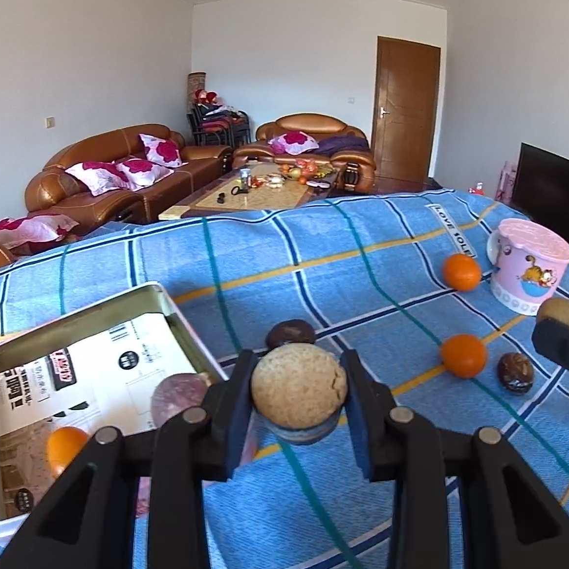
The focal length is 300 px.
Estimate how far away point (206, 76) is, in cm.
334.2
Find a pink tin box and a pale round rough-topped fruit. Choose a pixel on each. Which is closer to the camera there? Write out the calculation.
Pink tin box: at (532, 258), depth ≈ 24.0 cm
Pale round rough-topped fruit: at (299, 384), depth ≈ 9.8 cm
Compare the depths: 9.8 < 24.0
Closer: pale round rough-topped fruit
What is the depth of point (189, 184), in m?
2.319
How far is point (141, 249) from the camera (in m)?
0.259
